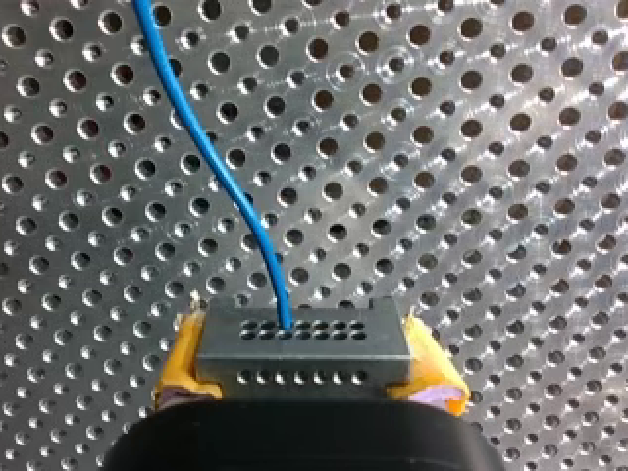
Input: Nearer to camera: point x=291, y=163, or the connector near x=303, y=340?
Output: the connector near x=303, y=340
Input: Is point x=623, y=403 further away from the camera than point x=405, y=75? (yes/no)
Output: yes
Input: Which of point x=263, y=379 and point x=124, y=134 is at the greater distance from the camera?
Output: point x=124, y=134
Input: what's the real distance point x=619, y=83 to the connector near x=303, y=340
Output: 19.9 cm
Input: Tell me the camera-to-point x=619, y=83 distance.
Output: 24.7 cm
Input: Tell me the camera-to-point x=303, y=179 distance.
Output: 26.0 cm
